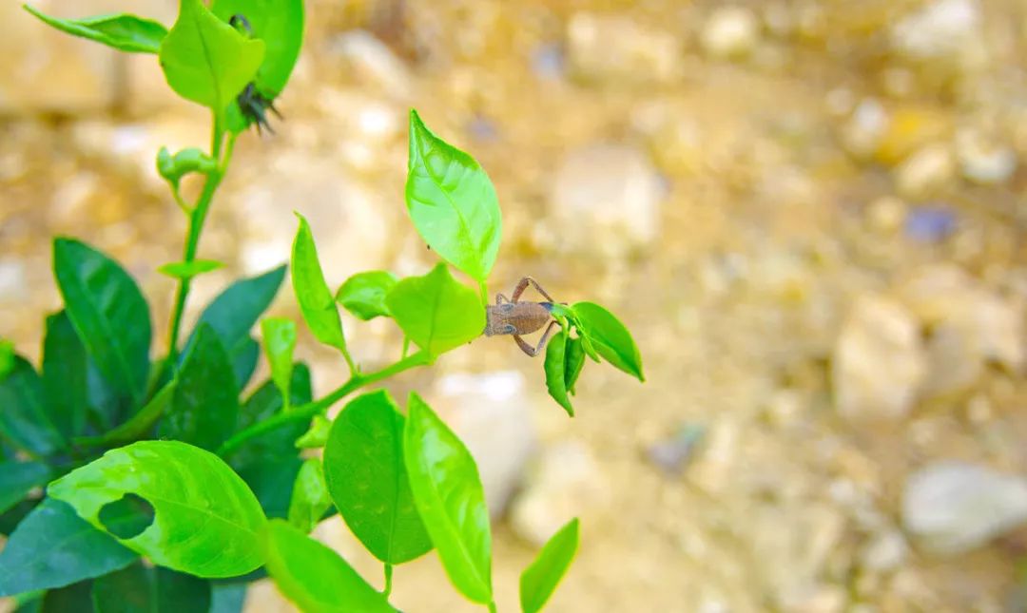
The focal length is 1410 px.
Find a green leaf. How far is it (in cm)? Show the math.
Pixel: (179, 505)
Edge pixels: (76, 469), (257, 541)
Size in pixels = sqrt((257 - 76)^2 + (541 - 469)^2) = 195 px
Real size ≈ 5.2 cm
Distance = focal length * real size / size in pixels = 1410 * 5.2 / 195 = 37.6 cm
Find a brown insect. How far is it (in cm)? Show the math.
Pixel: (521, 316)
Edge pixels: (486, 317), (552, 316)
Size in pixels = sqrt((552 - 486)^2 + (317 - 316)^2) = 66 px
Real size ≈ 1.9 cm
Distance = focal length * real size / size in pixels = 1410 * 1.9 / 66 = 40.6 cm
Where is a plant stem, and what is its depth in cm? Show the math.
Pixel: (320, 405)
Edge pixels: (218, 450), (425, 354)
Size in pixels = sqrt((425 - 218)^2 + (450 - 354)^2) = 228 px
Real size ≈ 7.0 cm
Distance = focal length * real size / size in pixels = 1410 * 7.0 / 228 = 43.3 cm
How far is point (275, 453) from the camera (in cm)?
55.4
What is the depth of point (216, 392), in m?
0.51
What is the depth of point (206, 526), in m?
0.38
